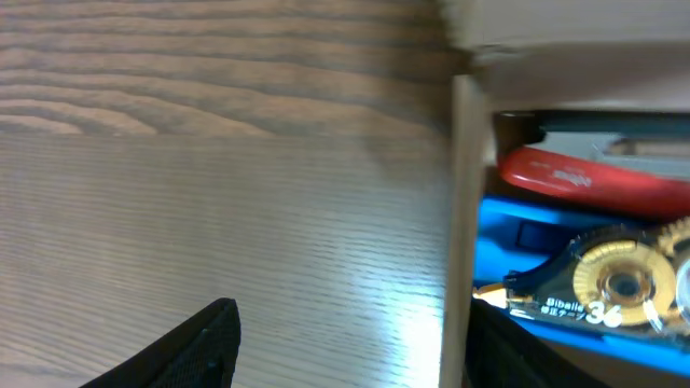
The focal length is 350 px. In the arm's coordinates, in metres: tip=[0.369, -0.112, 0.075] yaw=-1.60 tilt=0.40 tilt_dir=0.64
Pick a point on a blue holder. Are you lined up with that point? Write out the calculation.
Blue holder: at (528, 231)
Spot straight below the gripper: (389, 237)
Gap right in the picture ≈ 0.060 m
Gap up in the picture ≈ 0.012 m
Picture right, in the arm's axes = (cos(yaw), sin(yaw)) = (cos(-1.60), sin(-1.60)) = (-0.029, -1.000)
Picture up, in the arm's axes = (-sin(yaw), cos(yaw)) = (1.000, -0.029)
Move = gap right · picture right + gap up · picture up = 0.060 · (-0.029, -1.000) + 0.012 · (1.000, -0.029) = (0.010, -0.060) m
New position = tip + move = (0.369, -0.112) + (0.010, -0.060) = (0.379, -0.172) m
Distance to move = √(0.010² + (-0.060)²) = 0.061 m
Lined up (within 0.02 m)? 0.061 ≥ 0.02, so no
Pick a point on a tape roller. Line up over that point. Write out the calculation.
Tape roller: at (611, 286)
Spot straight below the gripper: (389, 237)
Gap right in the picture ≈ 0.081 m
Gap up in the picture ≈ 0.001 m
Picture right, in the arm's axes = (cos(yaw), sin(yaw)) = (cos(-1.60), sin(-1.60)) = (-0.029, -1.000)
Picture up, in the arm's axes = (-sin(yaw), cos(yaw)) = (1.000, -0.029)
Move = gap right · picture right + gap up · picture up = 0.081 · (-0.029, -1.000) + 0.001 · (1.000, -0.029) = (-0.001, -0.081) m
New position = tip + move = (0.369, -0.112) + (-0.001, -0.081) = (0.368, -0.193) m
Distance to move = √((-0.001)² + (-0.081)²) = 0.081 m
Lined up to begin with (within 0.02 m)? 0.081 ≥ 0.02, so no
